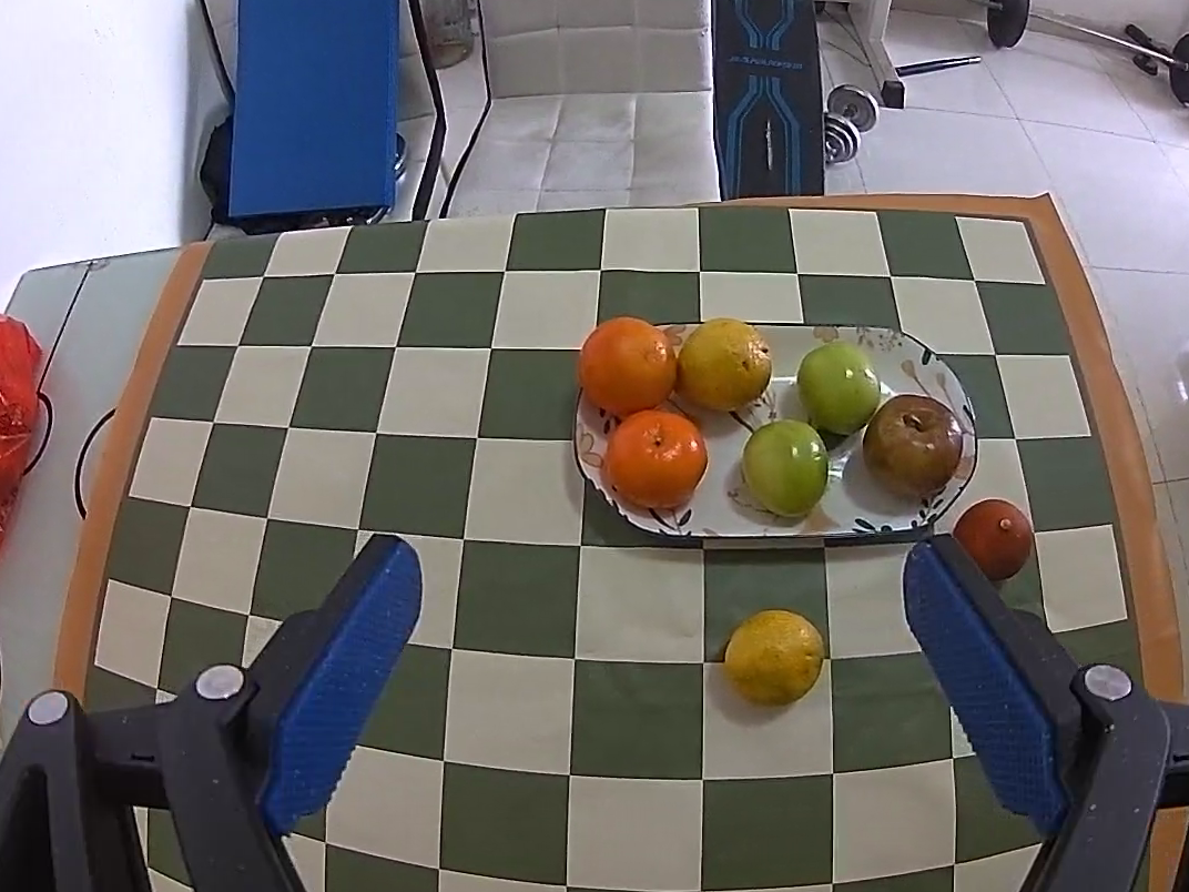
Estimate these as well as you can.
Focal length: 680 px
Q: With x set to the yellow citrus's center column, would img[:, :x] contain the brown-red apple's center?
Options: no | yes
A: no
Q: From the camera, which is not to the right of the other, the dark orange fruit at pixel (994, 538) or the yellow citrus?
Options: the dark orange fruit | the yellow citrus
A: the yellow citrus
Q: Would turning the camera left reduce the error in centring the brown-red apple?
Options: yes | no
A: no
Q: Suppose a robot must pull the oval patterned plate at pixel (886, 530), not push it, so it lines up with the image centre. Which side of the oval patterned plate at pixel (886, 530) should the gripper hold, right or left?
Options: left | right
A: left
